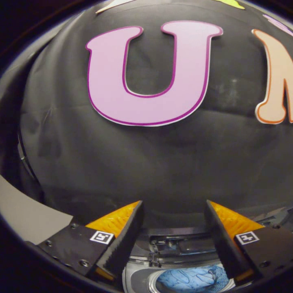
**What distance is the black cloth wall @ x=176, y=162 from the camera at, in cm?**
Maybe 30.9 centimetres.

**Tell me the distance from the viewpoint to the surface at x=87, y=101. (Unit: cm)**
I'd estimate 29.8 centimetres.

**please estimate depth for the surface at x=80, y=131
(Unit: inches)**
Depth: 13.3 inches.

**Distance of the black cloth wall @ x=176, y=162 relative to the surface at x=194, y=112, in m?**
My estimate is 0.142 metres.

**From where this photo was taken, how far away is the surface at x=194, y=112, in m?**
Somewhere near 0.243 metres.

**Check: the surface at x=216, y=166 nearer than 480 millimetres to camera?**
Yep

